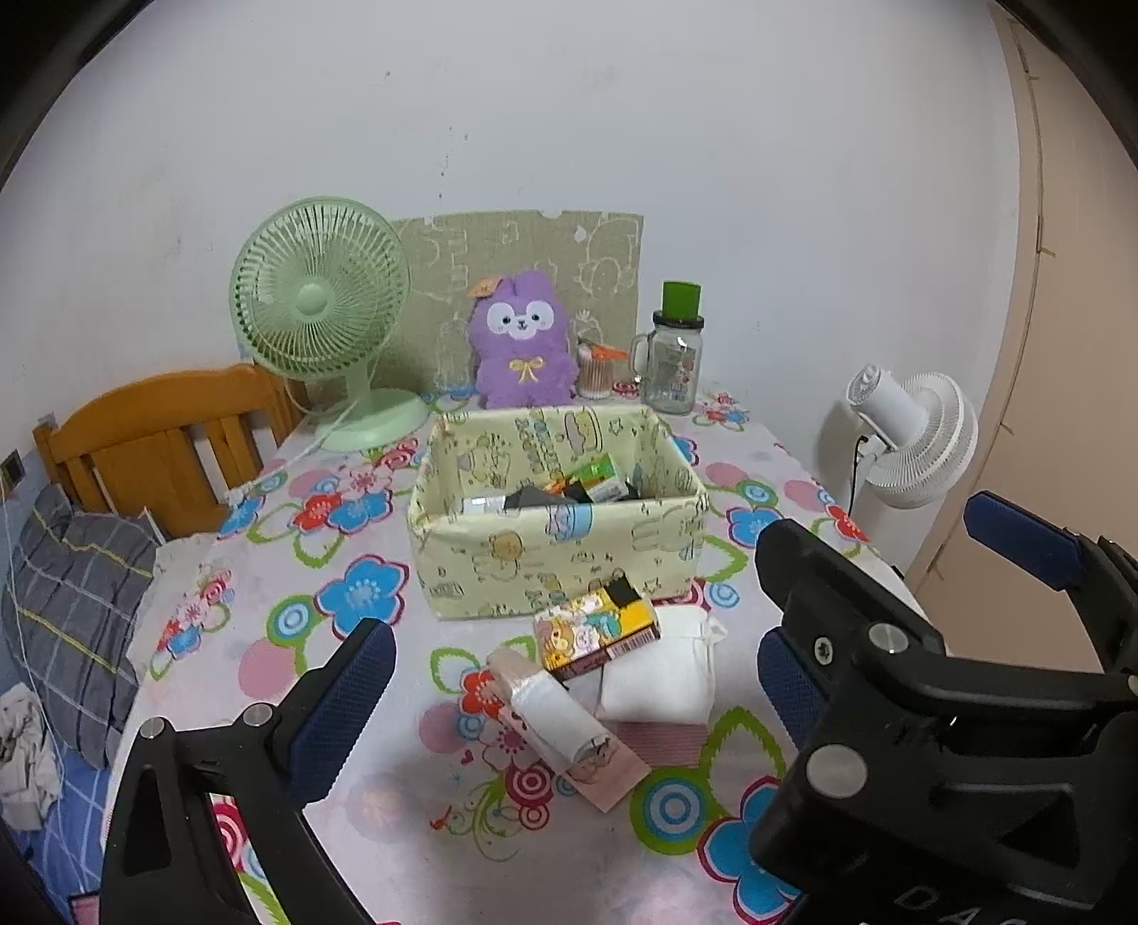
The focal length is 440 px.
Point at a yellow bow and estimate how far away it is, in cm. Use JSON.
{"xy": [528, 368], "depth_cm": 55.5}
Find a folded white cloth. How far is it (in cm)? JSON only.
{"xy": [666, 677], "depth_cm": 25.4}
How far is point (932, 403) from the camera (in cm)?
60.8
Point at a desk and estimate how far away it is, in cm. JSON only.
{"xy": [370, 591], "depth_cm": 33.3}
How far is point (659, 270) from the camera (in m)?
0.62
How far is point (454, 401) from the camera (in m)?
0.64
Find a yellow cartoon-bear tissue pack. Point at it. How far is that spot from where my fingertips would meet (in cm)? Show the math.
Where the fingertips would meet: pixel (573, 611), depth ≈ 13.1 cm
Yellow cartoon-bear tissue pack: pixel (594, 634), depth ≈ 26.6 cm
Ahead = object depth - fingertip depth = 26.6 - 13.1 = 13.5 cm
Right of the fingertips ≈ 1.3 cm
Down from the fingertips ≈ 5.1 cm
Total distance = √(ahead² + right² + down²) = √(13.5² + 1.3² + 5.1²) = 14.5 cm
